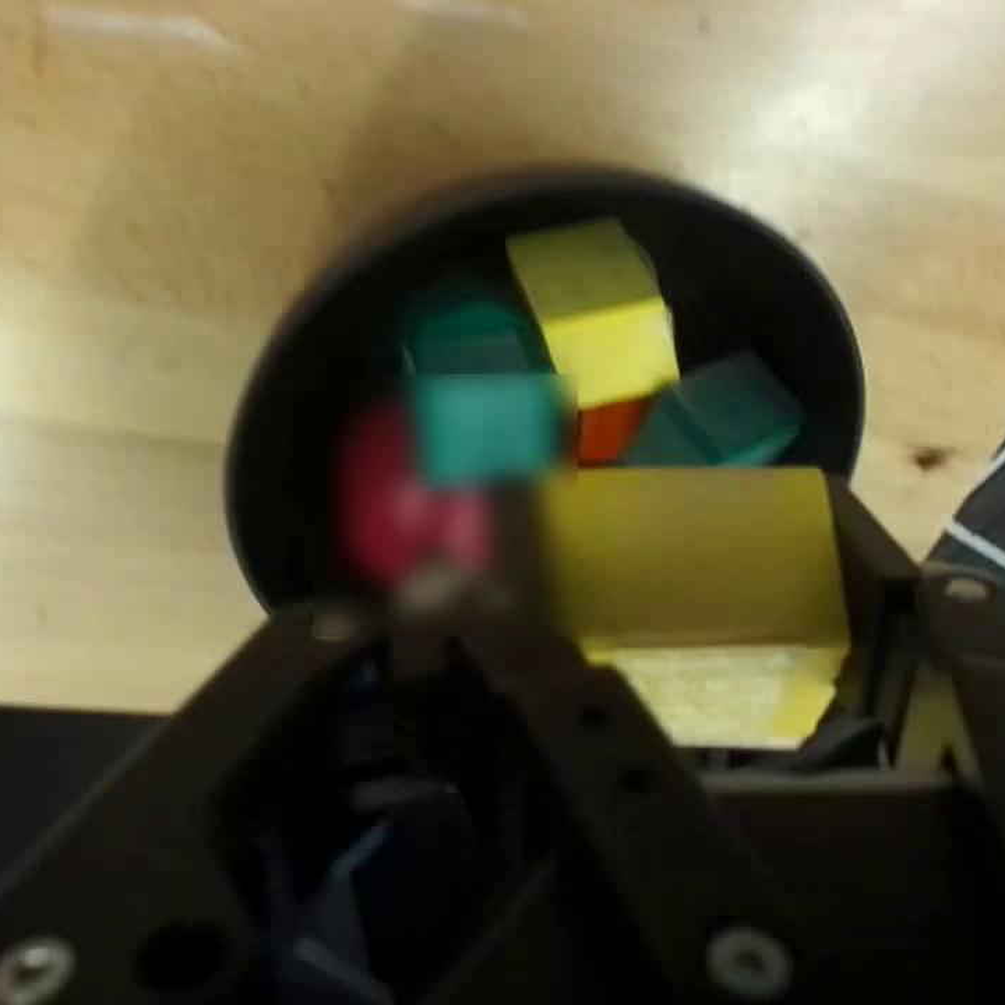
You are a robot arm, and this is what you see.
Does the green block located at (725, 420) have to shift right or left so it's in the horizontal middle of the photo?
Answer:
left
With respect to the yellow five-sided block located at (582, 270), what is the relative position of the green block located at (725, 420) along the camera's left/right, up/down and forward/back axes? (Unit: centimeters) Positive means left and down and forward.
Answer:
[-4.1, 3.9, 1.6]
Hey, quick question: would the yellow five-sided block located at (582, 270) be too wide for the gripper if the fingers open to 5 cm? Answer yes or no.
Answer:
no
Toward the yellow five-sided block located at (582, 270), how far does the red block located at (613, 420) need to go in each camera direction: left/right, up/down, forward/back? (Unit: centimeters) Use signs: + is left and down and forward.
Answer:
[1.1, -3.7, -3.1]
